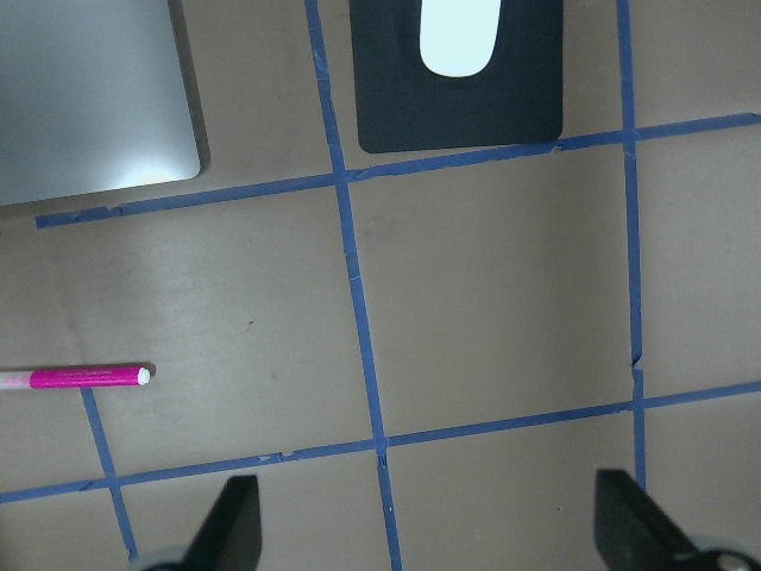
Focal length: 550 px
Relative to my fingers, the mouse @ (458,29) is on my right.
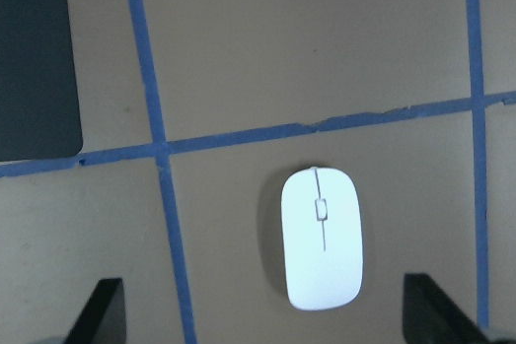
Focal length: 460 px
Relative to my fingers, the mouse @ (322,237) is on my right.
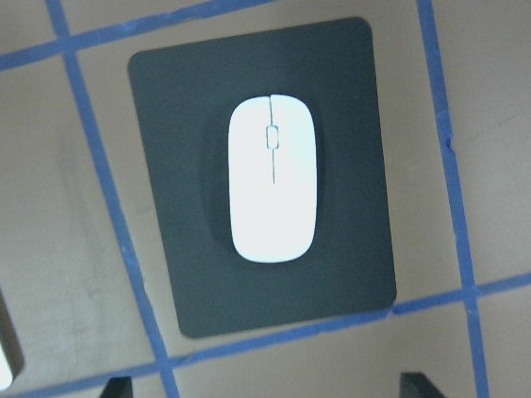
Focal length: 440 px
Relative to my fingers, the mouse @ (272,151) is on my right.
